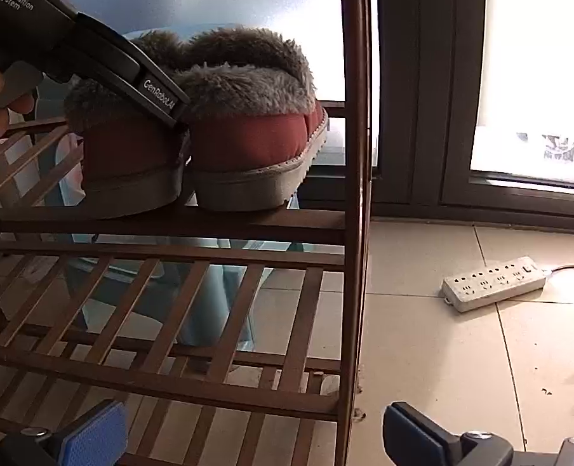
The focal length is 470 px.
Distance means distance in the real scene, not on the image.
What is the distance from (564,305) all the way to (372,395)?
459mm

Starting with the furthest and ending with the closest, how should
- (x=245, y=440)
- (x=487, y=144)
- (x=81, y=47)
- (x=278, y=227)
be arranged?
1. (x=487, y=144)
2. (x=245, y=440)
3. (x=278, y=227)
4. (x=81, y=47)

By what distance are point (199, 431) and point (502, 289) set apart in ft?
2.015

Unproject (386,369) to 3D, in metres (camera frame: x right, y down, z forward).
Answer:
(0.162, 0.216, 0.745)

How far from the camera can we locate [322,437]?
61.4 cm

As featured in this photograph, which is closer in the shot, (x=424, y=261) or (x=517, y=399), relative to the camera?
(x=517, y=399)

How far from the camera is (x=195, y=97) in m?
0.266

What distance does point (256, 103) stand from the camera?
0.273 m

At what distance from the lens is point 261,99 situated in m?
0.274

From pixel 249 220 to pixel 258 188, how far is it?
20 mm

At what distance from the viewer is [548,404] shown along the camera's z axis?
653 mm

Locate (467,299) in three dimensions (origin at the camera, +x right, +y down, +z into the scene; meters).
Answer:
(0.333, 0.114, 0.838)

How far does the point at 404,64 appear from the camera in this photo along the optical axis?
2.992 ft

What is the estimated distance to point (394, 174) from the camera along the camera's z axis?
1.045m

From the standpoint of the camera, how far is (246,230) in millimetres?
293

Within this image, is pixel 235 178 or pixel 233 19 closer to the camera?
pixel 235 178

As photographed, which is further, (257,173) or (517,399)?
(517,399)

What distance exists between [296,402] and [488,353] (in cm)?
49.3

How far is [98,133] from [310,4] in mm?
787

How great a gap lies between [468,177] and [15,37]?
100.3 cm

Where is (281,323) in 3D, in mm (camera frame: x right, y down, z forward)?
(-9, 159, 845)

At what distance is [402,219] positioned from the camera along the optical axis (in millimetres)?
1106

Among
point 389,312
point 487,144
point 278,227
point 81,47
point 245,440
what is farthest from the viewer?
point 487,144
